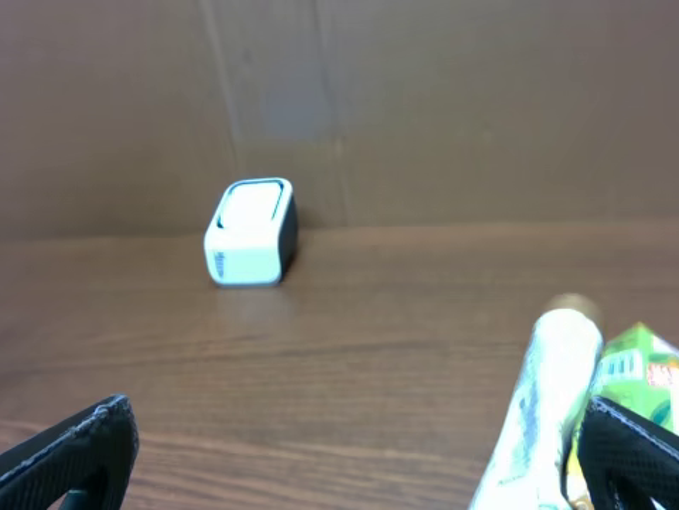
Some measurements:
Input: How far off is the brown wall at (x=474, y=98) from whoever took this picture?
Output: 0.545 meters
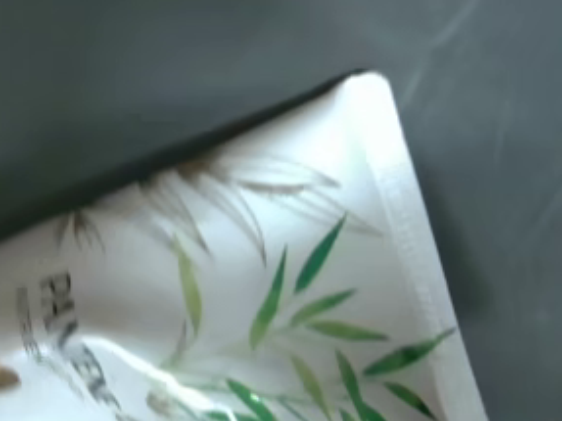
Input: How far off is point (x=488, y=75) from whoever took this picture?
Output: 0.127 meters
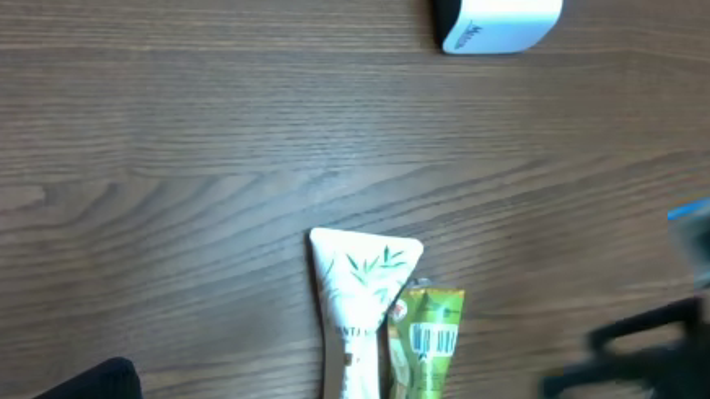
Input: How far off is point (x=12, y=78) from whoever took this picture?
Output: 0.348 meters
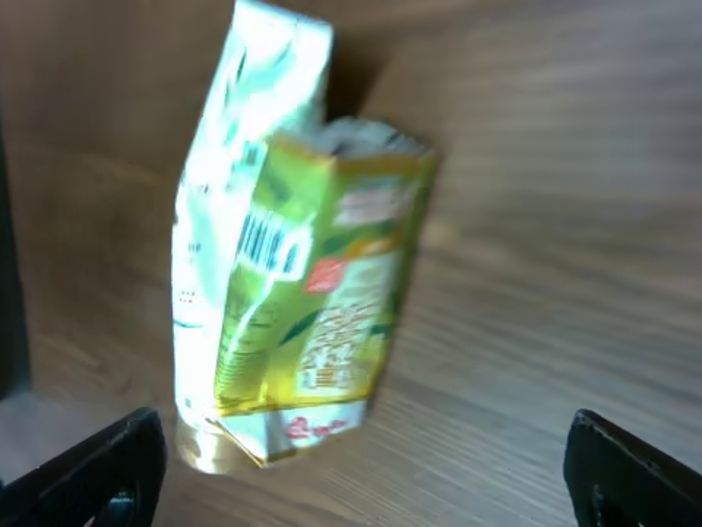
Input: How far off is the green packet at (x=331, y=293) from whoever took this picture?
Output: 0.184 meters
